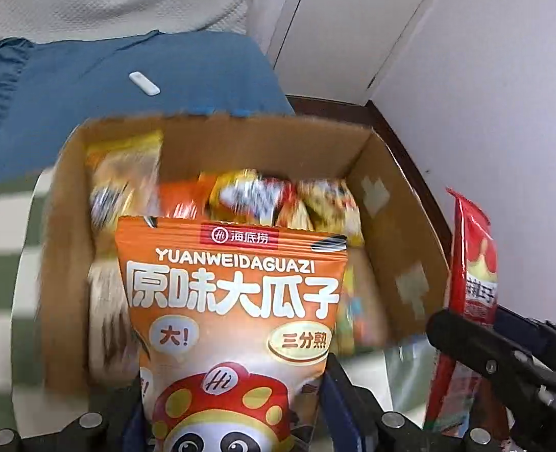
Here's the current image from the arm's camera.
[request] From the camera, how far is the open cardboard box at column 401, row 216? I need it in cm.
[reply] About 32.9 cm.
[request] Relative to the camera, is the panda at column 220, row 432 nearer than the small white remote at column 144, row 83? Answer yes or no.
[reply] Yes.
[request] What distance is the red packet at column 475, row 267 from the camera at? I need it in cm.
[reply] About 12.2 cm.
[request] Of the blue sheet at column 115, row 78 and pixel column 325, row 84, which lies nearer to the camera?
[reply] The blue sheet at column 115, row 78.
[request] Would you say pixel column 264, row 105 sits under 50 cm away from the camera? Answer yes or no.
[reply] No.
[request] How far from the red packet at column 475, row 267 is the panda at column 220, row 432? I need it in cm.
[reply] About 12.5 cm.
